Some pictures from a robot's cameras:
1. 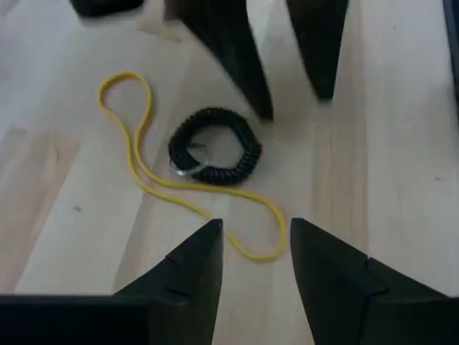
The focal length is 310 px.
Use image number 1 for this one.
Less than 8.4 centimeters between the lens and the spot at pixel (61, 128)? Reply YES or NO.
NO
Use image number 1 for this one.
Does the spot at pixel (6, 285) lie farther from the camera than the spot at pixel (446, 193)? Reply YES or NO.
NO
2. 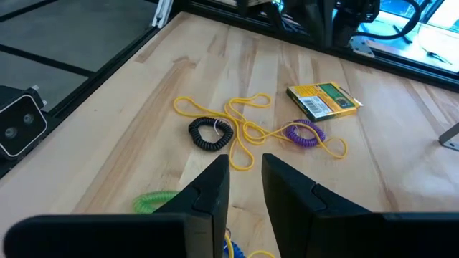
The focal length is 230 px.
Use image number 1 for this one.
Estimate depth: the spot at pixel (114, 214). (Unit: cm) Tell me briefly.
14.9 centimeters, roughly.
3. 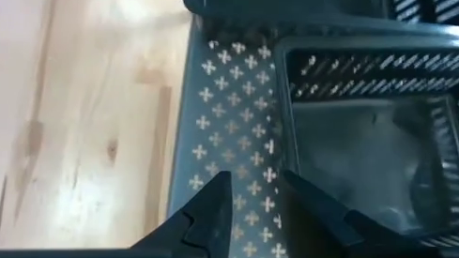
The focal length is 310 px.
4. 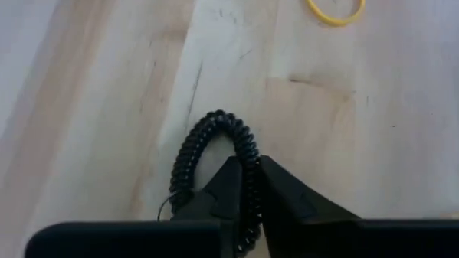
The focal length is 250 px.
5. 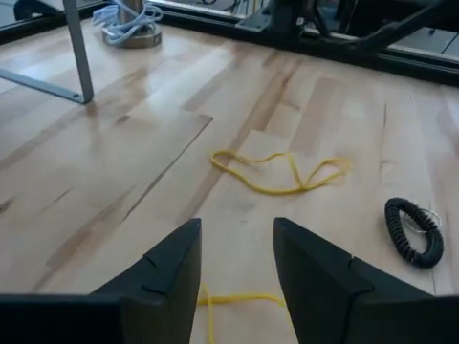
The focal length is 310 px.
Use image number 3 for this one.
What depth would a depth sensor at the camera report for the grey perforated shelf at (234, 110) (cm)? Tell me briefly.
18.5 centimeters from the camera.
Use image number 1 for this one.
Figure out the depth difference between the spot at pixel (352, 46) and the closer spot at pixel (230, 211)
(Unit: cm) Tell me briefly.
The spot at pixel (352, 46) sits 5.3 centimeters further back.
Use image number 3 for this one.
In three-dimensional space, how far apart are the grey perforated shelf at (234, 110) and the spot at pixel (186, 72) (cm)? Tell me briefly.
My estimate is 3.6 centimeters.
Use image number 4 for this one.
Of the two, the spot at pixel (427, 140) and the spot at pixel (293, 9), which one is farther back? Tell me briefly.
That's the spot at pixel (293, 9).
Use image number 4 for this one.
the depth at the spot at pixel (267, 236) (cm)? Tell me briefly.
Roughly 9.0 centimeters.
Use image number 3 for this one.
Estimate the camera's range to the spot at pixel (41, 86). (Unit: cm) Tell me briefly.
27.8 centimeters or so.
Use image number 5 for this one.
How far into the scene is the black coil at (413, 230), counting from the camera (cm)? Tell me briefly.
Maybe 24.6 centimeters.
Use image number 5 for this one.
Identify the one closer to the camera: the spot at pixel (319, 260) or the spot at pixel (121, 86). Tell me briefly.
The spot at pixel (319, 260) is closer.
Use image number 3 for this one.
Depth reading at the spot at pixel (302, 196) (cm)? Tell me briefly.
About 8.3 centimeters.
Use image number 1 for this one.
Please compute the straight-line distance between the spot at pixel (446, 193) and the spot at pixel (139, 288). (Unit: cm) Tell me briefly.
About 17.5 centimeters apart.
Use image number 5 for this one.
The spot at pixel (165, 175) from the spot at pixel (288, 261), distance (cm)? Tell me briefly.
About 18.8 centimeters.
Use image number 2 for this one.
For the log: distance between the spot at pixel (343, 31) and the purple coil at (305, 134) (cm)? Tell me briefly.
approx 30.8 centimeters
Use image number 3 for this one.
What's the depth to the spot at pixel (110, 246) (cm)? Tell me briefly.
27.9 centimeters from the camera.
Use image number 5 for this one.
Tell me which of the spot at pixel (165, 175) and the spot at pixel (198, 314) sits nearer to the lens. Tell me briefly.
That would be the spot at pixel (198, 314).
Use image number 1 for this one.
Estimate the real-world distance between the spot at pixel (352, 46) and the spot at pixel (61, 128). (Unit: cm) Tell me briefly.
Straight line: 19.1 centimeters.
